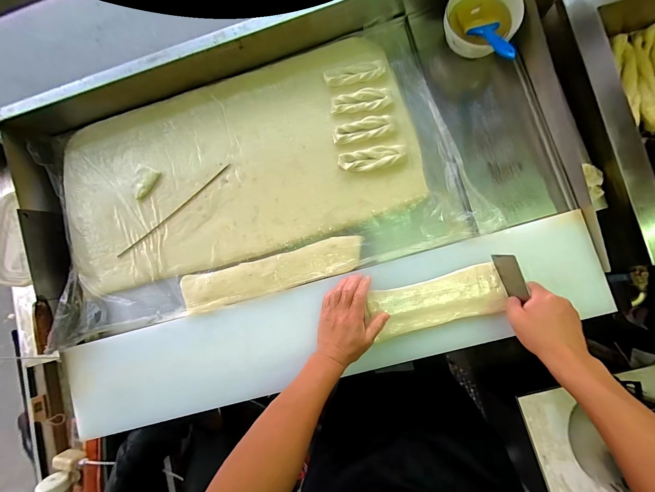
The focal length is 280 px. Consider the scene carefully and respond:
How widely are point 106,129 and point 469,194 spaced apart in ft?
2.503

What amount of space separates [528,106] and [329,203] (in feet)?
1.376

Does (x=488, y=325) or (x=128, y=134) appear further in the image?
(x=128, y=134)

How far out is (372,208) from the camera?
0.540 m

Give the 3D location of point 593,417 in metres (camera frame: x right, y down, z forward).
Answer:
(0.307, 0.197, 0.327)

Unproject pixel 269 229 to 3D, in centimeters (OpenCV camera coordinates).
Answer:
(-11.4, -3.2, 55.8)

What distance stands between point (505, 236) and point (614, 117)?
309mm

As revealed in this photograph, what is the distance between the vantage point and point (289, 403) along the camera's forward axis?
1.211 ft

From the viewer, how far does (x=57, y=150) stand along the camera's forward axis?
639 mm

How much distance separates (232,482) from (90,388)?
502mm

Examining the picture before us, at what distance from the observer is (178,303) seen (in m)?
0.597

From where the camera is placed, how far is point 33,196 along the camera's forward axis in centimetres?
61.3

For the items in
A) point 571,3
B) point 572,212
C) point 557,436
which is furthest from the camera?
point 557,436

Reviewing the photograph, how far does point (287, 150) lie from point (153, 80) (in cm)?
30.4

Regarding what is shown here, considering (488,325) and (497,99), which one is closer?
(488,325)

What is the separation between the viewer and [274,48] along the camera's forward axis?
0.549 metres

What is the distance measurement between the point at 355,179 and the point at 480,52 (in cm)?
30.1

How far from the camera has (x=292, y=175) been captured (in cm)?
55.9

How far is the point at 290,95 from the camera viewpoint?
562 mm

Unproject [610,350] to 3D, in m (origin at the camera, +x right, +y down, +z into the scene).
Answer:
(1.111, 0.409, 1.113)

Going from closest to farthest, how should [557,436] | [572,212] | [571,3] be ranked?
[572,212], [571,3], [557,436]

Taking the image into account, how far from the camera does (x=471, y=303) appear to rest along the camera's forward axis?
1.635 feet

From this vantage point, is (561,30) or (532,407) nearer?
(561,30)
